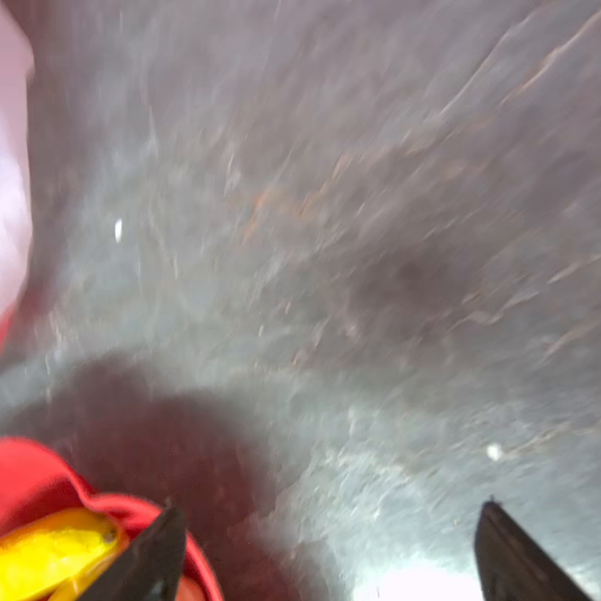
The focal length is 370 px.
- gripper advance to level with the red flower-shaped plate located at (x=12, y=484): 66 millimetres.
- fingertip-to-red flower-shaped plate lateral offset: Left: 150 millimetres.
